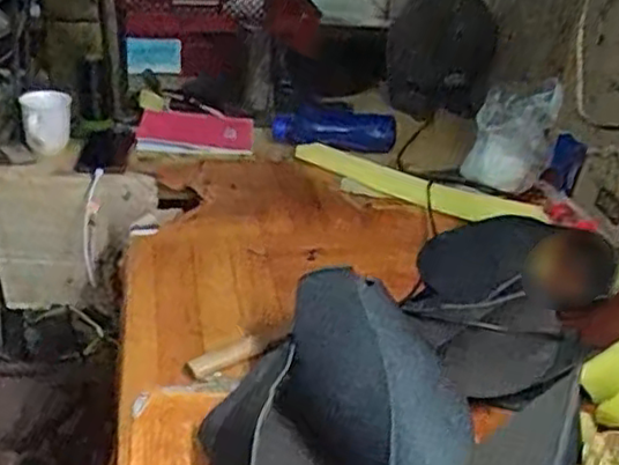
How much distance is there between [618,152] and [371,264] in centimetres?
36.7

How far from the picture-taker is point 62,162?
1.252 meters

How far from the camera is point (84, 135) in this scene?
4.736 feet

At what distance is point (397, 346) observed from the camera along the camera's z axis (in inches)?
28.41

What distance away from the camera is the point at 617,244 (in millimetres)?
1039

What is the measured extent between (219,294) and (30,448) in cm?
51.4

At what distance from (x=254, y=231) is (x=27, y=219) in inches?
15.75

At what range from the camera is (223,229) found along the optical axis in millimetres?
1072

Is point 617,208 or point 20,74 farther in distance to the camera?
point 20,74

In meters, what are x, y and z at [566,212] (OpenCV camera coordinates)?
(0.360, -0.028, 1.106)

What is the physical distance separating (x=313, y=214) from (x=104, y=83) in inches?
22.43

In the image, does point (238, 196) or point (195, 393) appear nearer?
point (195, 393)

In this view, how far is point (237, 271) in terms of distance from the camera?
1014 mm

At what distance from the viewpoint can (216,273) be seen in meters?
1.017

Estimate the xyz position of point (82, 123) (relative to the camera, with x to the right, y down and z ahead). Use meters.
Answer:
(-0.425, -0.205, 1.452)

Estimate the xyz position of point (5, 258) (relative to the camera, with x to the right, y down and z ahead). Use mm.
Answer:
(-502, 43, 1275)

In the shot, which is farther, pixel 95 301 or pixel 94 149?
pixel 94 149

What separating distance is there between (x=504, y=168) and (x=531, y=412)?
60.3cm

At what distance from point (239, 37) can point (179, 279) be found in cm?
75.7

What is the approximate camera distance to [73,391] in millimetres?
1305

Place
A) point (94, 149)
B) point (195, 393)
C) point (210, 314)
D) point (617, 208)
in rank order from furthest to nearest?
point (94, 149), point (617, 208), point (210, 314), point (195, 393)

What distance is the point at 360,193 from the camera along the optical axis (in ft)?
3.999

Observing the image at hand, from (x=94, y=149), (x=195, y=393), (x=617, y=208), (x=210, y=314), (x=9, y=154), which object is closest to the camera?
(x=195, y=393)
